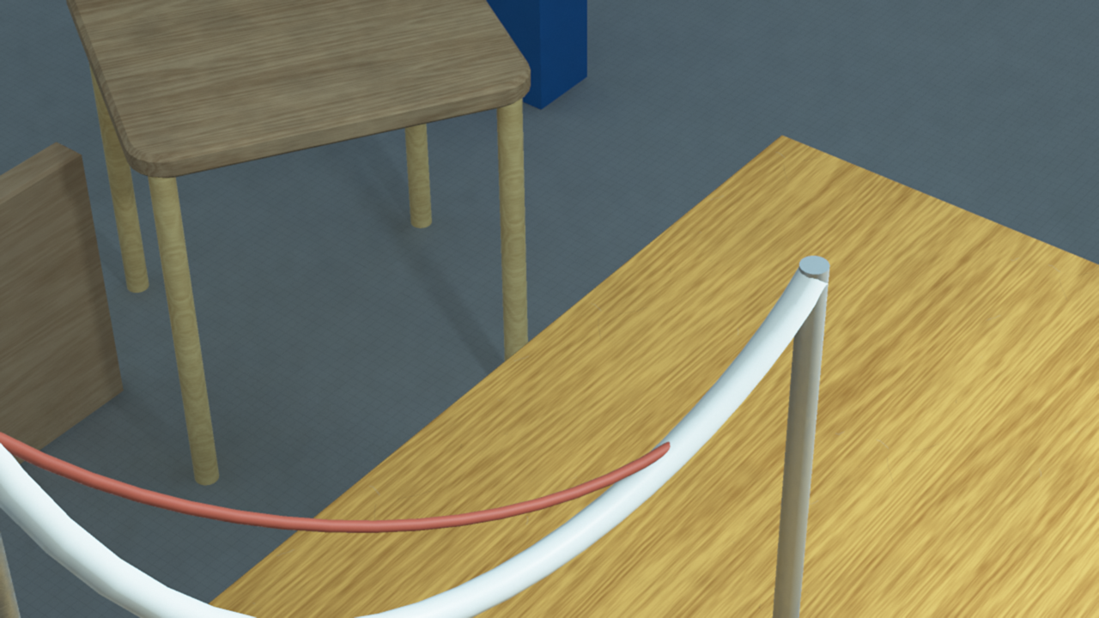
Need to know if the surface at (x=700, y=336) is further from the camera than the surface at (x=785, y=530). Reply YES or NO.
YES.
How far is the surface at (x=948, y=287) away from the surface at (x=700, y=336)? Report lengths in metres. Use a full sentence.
The surface at (x=948, y=287) and the surface at (x=700, y=336) sit about 0.16m from each other.
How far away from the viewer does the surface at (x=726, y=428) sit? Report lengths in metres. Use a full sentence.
From the viewpoint of this photo, the surface at (x=726, y=428) is 1.28m away.
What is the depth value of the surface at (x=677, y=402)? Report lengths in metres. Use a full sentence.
In camera coordinates, the surface at (x=677, y=402) has a depth of 1.30m.
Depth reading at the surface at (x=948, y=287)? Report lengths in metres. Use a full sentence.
The z-distance from the camera to the surface at (x=948, y=287) is 1.38m.
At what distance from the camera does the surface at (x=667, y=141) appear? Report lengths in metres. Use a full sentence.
The surface at (x=667, y=141) is at a depth of 3.05m.
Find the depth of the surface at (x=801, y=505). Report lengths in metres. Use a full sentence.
The distance between the lens and the surface at (x=801, y=505) is 0.99m.
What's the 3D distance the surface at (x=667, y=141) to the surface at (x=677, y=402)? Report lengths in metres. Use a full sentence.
The direct distance between the surface at (x=667, y=141) and the surface at (x=677, y=402) works out to 1.78m.
